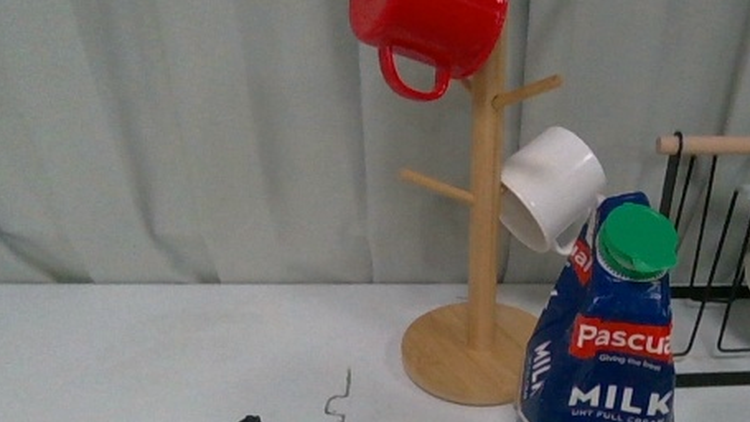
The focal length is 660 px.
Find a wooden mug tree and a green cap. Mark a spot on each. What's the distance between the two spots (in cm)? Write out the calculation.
Wooden mug tree: pixel (462, 350), depth ≈ 52.3 cm
Green cap: pixel (638, 236), depth ≈ 26.6 cm
Gap across the image ≈ 10.1 cm
Depth gap = 52.3 - 26.6 = 25.7 cm
Straight-line distance = √(gap across the image² + depth gap²) = √(10.1² + 25.7²) = 27.6 cm
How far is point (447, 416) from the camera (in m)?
0.479
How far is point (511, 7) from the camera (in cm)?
47.3
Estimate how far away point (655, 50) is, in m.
0.494
